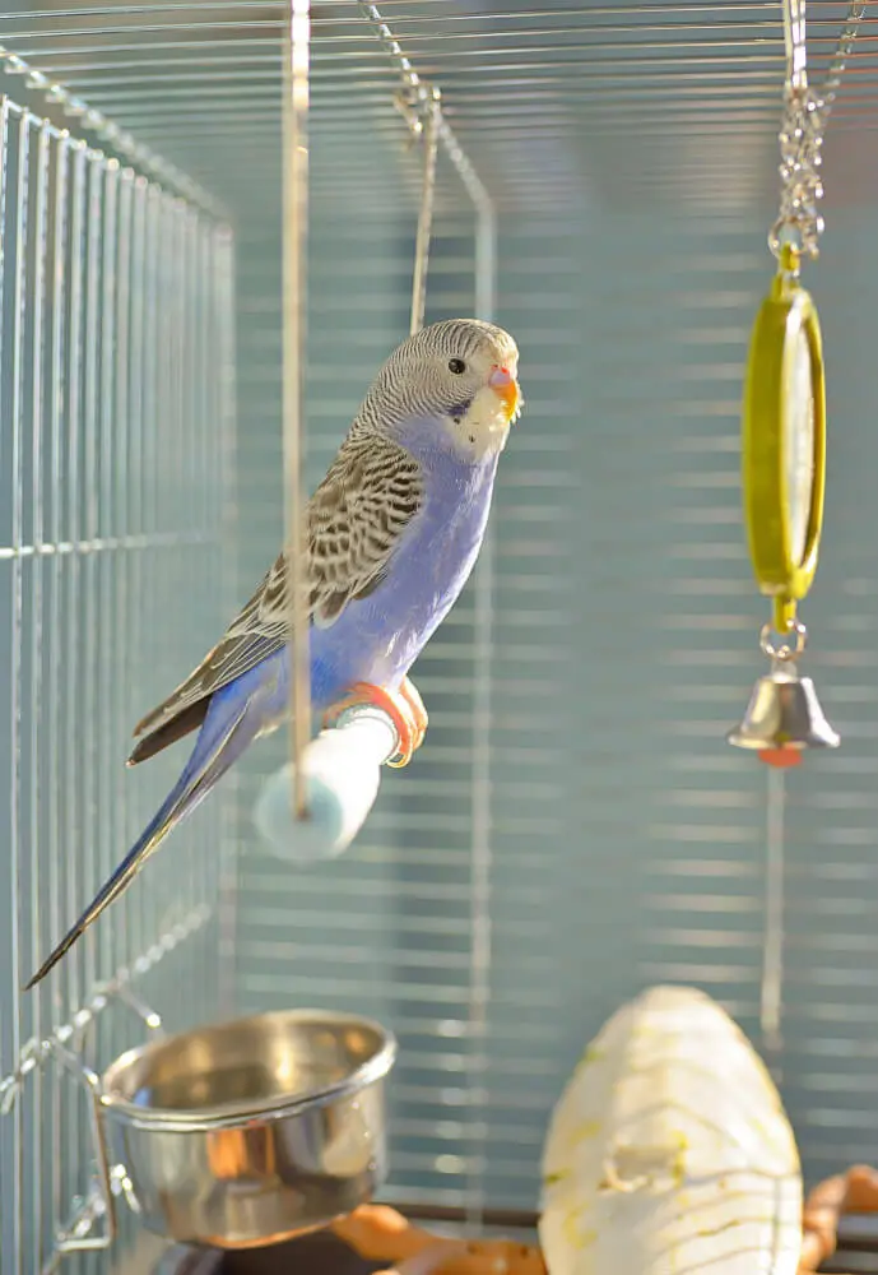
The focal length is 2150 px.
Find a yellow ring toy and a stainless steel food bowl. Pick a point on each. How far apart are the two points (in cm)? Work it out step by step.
Yellow ring toy: at (784, 444), depth ~ 45.6 cm
Stainless steel food bowl: at (251, 1125), depth ~ 54.1 cm
Offset across the image ~ 20.3 cm
Depth offset = 54.1 - 45.6 = 8.5 cm
Distance = sqrt(offset across the image**2 + depth offset**2) = sqrt(20.3**2 + 8.5**2) = 22.0 cm
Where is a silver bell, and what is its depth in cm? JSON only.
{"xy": [784, 718], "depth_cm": 47.8}
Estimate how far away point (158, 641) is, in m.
0.676
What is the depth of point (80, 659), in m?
0.615
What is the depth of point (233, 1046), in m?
0.630
